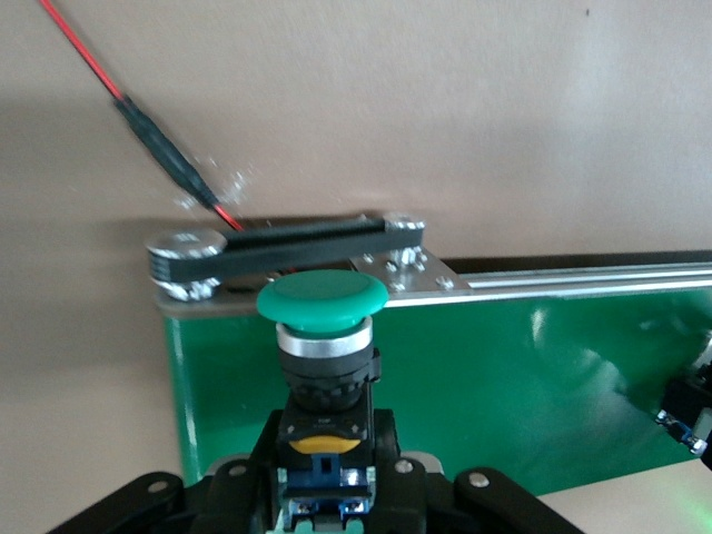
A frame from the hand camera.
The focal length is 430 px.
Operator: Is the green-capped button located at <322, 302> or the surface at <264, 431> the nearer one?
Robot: the green-capped button located at <322, 302>
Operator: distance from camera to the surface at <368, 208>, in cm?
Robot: 24 centimetres
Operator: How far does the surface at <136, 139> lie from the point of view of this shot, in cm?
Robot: 19 centimetres
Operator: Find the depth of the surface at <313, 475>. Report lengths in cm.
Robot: 12 centimetres
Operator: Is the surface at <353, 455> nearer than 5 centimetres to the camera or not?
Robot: no
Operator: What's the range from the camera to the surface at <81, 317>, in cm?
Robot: 22 centimetres
